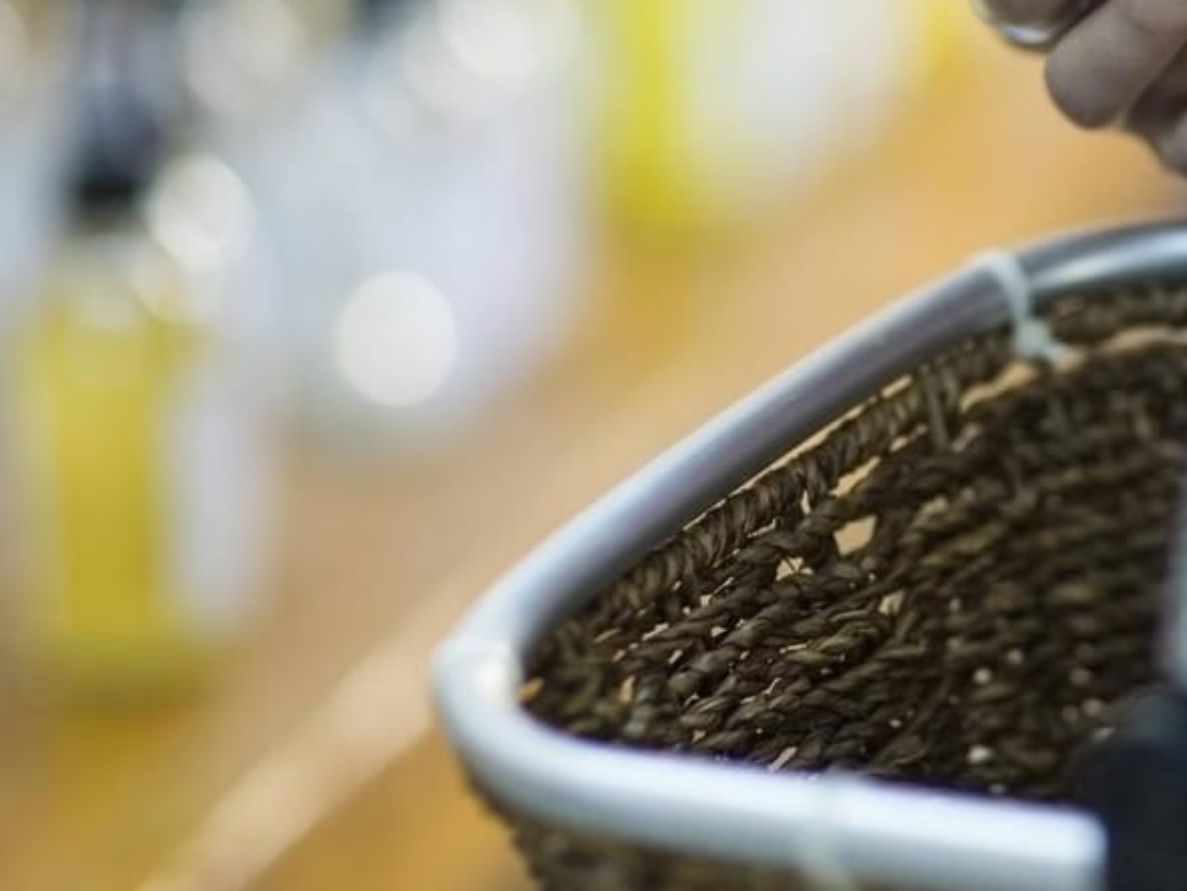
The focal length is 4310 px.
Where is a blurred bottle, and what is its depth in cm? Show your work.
Position in the image: (129, 415)
Endpoints: (123, 7), (133, 694)
Apparent size = sqrt((133 - 123)^2 + (694 - 7)^2) = 687 px
Real size ≈ 20.7 cm
Distance from the camera = focal length * real size / apparent size = 4310 * 20.7 / 687 = 129.9 cm
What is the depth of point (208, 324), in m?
1.30
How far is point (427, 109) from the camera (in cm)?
151.9
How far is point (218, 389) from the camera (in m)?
1.31
